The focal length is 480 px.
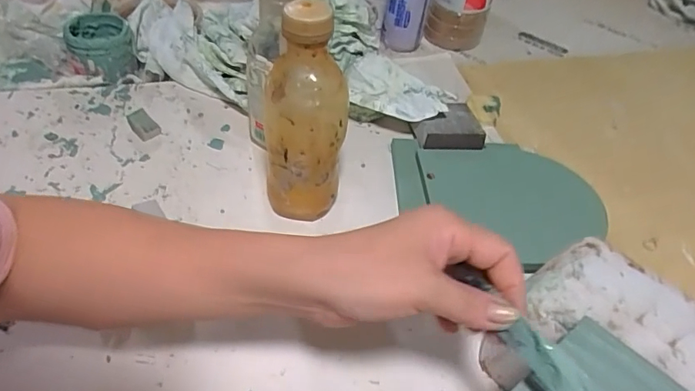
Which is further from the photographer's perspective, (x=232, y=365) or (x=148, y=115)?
(x=148, y=115)

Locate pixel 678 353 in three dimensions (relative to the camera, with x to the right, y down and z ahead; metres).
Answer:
(0.204, 0.097, 0.322)

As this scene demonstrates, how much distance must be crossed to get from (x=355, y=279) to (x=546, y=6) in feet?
2.755

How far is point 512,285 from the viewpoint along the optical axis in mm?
281

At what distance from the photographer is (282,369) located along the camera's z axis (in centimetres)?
38.3

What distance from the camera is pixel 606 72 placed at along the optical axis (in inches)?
28.63

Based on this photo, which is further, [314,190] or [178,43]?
[178,43]

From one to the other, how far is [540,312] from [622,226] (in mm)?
262

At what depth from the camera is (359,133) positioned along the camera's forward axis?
1.950ft

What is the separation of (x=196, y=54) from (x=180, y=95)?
5.9 cm

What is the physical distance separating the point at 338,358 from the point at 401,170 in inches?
9.73

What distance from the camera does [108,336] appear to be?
0.386 metres

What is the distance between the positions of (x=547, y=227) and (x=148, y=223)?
1.406 ft

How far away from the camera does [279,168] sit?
43.4cm

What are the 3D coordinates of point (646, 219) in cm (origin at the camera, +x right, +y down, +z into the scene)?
(31.9, 2.5, 54.7)

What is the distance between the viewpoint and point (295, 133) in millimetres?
398

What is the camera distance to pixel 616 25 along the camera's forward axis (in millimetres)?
879

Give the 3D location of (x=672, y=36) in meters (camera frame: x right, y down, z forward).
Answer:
(0.556, -0.276, 0.866)

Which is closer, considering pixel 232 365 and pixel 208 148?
pixel 232 365

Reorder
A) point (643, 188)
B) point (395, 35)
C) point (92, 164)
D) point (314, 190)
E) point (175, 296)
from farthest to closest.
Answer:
point (395, 35)
point (643, 188)
point (92, 164)
point (314, 190)
point (175, 296)

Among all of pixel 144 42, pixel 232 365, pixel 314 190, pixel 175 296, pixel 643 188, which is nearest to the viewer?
pixel 175 296

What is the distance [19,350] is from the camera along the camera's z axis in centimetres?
36.8

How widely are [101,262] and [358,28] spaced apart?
1.453 ft
